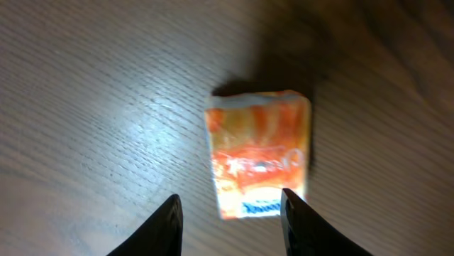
Width of the red packet @ <257, 121> greater than 8 cm? Return JSON.
=> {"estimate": false}
what depth is the red packet @ <257, 121> at
Report lengths in cm. Return JSON.
=> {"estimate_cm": 11.6}
